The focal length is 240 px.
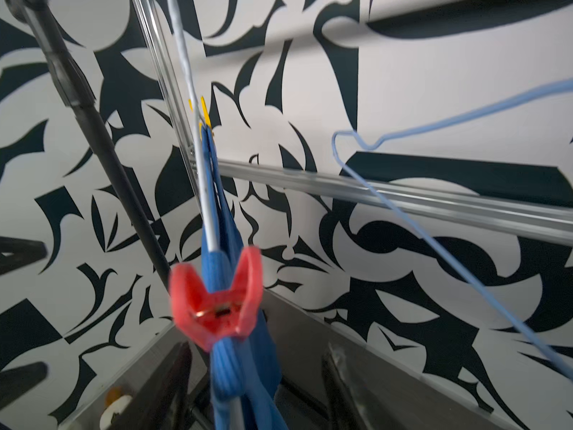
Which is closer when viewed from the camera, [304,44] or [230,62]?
[304,44]

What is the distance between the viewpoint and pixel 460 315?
0.458 m

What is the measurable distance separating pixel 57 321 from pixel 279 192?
0.592 meters

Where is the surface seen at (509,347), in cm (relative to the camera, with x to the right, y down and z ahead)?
(36.3, 20.2, 43.2)

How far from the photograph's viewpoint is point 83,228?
0.515 m

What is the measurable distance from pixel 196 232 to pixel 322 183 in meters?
0.494

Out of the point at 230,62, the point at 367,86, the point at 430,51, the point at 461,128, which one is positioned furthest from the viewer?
the point at 230,62

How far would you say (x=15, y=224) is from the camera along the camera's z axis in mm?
419

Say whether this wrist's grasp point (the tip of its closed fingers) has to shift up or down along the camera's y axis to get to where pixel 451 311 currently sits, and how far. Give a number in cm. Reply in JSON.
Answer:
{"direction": "down", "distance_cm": 11.1}

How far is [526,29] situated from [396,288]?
39.6cm

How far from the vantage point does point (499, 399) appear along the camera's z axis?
1.583 feet

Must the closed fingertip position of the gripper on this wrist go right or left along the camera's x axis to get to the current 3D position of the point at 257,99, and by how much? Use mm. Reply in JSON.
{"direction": "left", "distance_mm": 52}

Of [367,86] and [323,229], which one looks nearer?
[367,86]

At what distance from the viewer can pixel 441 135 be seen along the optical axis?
346 millimetres

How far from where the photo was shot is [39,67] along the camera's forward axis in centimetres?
40.3

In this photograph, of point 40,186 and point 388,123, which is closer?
point 388,123

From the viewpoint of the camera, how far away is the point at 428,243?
0.432m

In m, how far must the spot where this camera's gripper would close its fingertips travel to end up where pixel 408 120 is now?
0.362

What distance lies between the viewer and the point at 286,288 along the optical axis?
0.734m

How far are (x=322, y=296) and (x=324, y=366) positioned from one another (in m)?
0.578

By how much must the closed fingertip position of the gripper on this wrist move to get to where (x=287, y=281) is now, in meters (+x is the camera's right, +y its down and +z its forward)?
(0.007, 0.131, 0.620)

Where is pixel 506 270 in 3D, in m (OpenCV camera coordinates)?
(0.317, 0.075, 0.383)

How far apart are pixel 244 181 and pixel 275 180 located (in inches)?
4.88

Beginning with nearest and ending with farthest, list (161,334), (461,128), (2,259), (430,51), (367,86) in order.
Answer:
(2,259) < (430,51) < (461,128) < (367,86) < (161,334)

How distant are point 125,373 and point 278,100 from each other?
29.13 inches

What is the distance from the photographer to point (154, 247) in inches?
14.48

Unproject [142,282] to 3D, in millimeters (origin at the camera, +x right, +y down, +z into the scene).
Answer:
(-422, 183, 663)
